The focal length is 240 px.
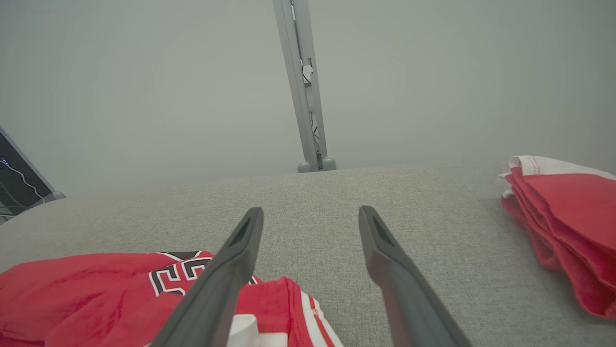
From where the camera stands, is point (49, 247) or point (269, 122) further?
point (269, 122)

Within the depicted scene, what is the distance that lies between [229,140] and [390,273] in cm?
69.0

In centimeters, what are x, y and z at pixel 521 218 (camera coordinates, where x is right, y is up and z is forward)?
(20.3, -2.4, 22.0)

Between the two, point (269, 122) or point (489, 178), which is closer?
point (489, 178)

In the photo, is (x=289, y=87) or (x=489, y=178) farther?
(x=289, y=87)

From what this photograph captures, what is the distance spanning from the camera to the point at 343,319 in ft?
0.595

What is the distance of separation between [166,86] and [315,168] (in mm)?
458

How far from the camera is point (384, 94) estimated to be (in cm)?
58.4

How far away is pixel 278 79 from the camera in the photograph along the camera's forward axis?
585 mm

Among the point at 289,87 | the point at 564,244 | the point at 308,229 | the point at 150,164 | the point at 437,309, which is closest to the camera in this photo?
the point at 437,309

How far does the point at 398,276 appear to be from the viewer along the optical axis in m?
0.073

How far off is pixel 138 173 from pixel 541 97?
1162 millimetres

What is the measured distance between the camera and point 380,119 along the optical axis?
2.039 feet

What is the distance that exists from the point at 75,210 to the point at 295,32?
22.53 inches

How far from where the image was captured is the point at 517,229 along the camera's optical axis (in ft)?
0.746

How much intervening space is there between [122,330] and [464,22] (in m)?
0.717

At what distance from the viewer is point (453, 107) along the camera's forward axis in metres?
0.580

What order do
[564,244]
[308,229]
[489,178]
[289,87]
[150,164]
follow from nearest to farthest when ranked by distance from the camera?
[564,244] < [308,229] < [489,178] < [289,87] < [150,164]

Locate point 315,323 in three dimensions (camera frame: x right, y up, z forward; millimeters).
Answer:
(5, -81, 147)

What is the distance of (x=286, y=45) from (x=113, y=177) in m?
0.743

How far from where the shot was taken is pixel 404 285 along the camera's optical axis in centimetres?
7.0

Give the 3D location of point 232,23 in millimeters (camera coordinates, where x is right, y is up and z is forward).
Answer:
(-166, 378, 524)

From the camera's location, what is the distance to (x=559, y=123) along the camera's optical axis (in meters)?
0.566
